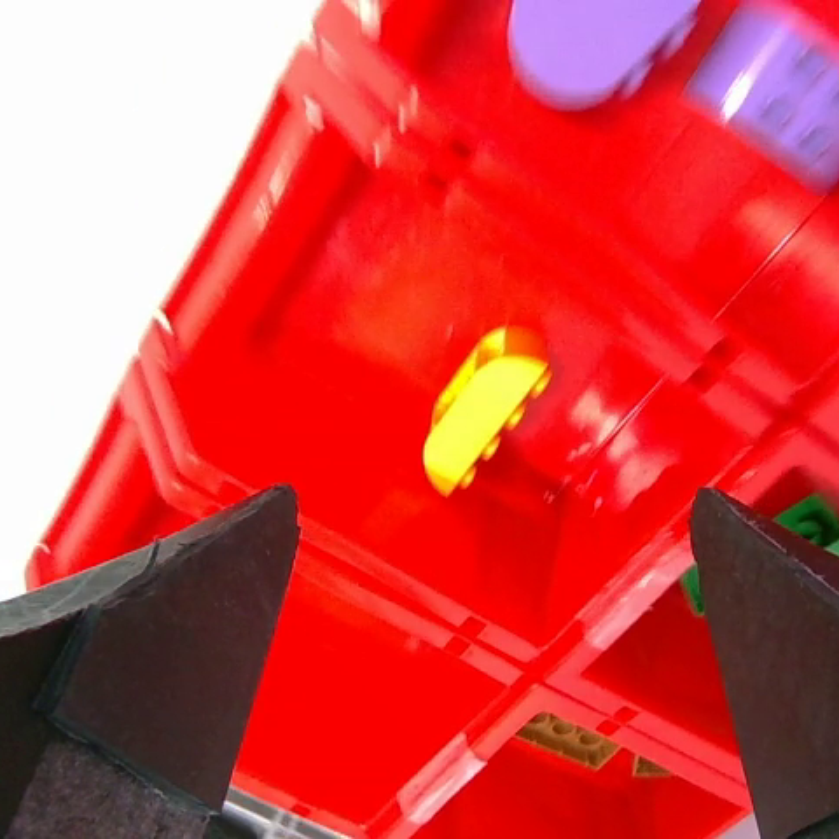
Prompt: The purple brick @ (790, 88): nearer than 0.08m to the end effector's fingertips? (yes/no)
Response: No.

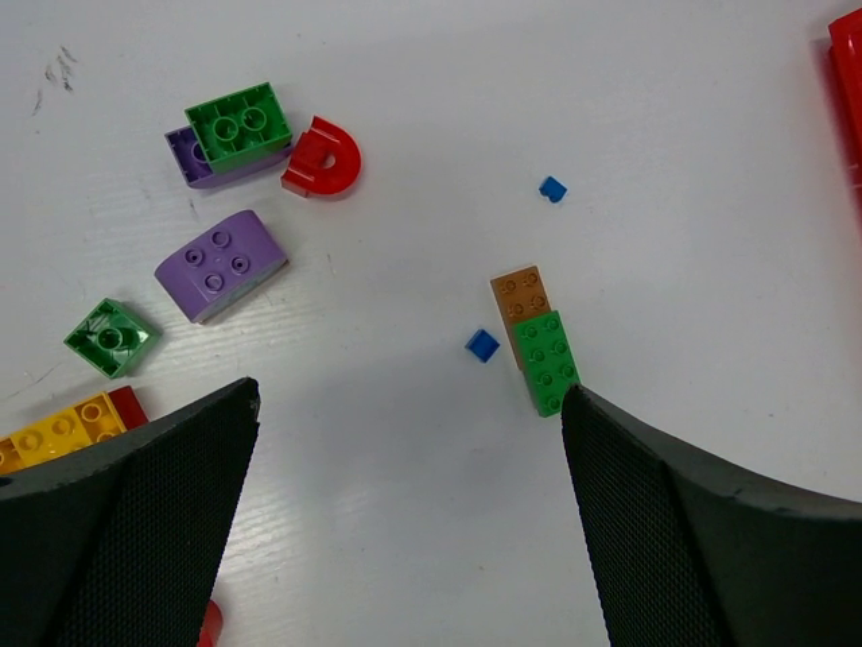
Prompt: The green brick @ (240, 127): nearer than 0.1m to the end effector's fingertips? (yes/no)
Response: No.

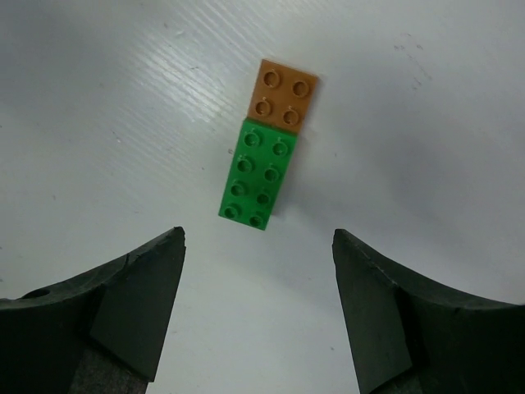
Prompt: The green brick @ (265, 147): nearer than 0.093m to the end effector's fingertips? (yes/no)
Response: Yes.

